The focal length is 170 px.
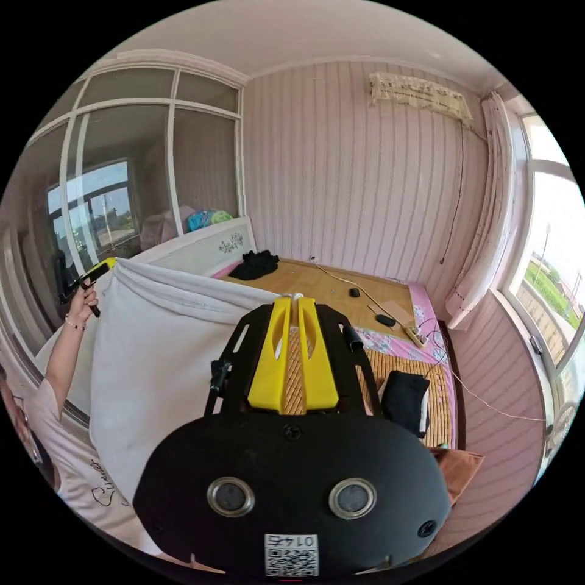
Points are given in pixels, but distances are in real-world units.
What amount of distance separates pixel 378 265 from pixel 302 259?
2.356ft

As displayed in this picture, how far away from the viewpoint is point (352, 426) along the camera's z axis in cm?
4.4

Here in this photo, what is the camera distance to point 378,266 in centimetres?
139.5

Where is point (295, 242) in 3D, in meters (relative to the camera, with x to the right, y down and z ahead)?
(0.009, -0.539, 1.573)

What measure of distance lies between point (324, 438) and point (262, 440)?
0.02 meters

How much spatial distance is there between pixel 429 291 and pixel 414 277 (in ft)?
0.71

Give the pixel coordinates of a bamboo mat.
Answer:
[317,284]

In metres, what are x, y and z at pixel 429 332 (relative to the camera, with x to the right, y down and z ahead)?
(0.836, 0.206, 0.853)

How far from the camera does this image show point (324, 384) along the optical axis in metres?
0.06

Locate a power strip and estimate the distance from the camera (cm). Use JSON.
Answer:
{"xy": [415, 336], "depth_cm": 80.5}

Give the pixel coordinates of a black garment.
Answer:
(255,263)

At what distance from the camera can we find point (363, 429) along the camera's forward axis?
0.139 feet

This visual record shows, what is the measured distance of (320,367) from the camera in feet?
0.23

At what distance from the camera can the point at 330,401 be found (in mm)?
58

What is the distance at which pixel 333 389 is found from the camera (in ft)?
0.20

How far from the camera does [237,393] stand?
60 mm

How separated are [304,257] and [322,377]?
1.61 meters
